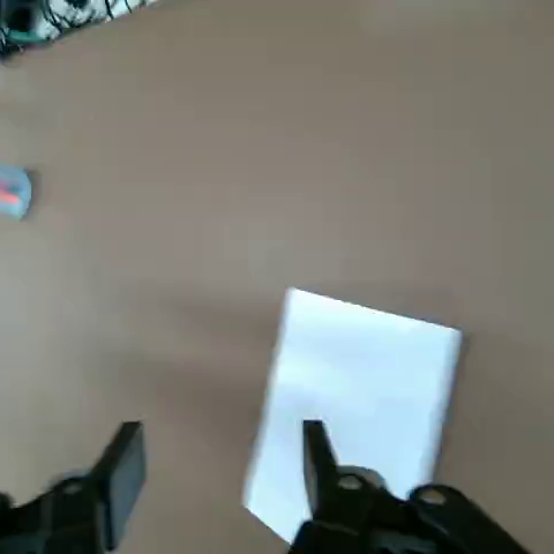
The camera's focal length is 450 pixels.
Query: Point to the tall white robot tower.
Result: can't see any tall white robot tower
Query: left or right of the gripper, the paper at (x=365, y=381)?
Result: right
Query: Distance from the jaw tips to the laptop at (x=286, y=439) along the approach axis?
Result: not in the image
